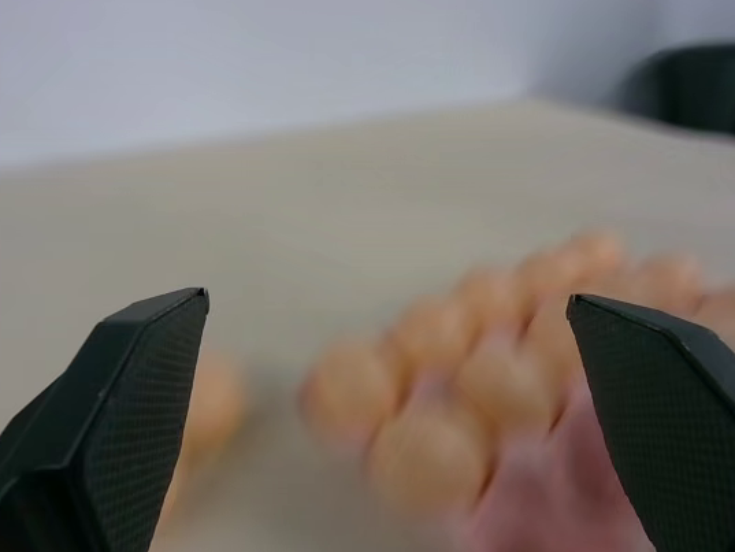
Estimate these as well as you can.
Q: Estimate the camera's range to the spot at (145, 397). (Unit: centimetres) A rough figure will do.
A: Estimated at 7 centimetres.
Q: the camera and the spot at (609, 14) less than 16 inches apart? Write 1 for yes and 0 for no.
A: 0
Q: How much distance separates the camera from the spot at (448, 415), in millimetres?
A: Close to 206 millimetres.
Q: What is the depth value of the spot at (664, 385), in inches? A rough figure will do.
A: The spot at (664, 385) sits about 3 inches away.
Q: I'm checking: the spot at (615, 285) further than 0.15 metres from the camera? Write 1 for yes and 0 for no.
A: 1
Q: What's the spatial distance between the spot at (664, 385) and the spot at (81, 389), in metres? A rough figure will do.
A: About 0.08 metres.
